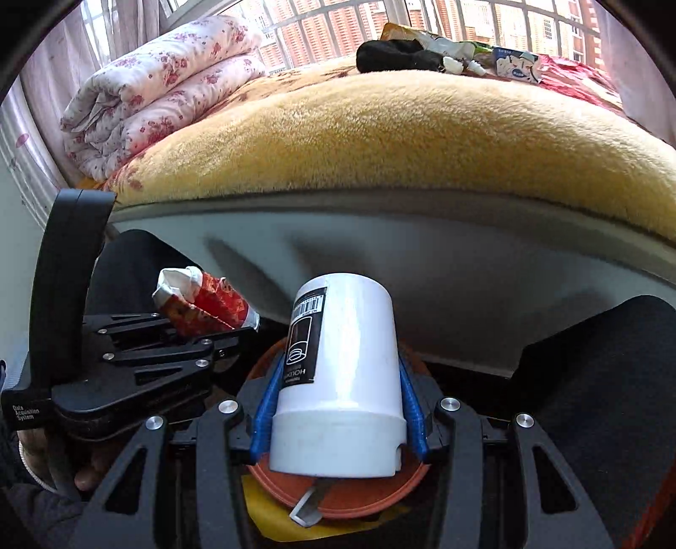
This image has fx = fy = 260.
A grasp on the white plastic container requires a jaw opening of about 4.2 cm.
In camera coordinates, the yellow plush blanket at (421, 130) has a depth of 11.5 cm.
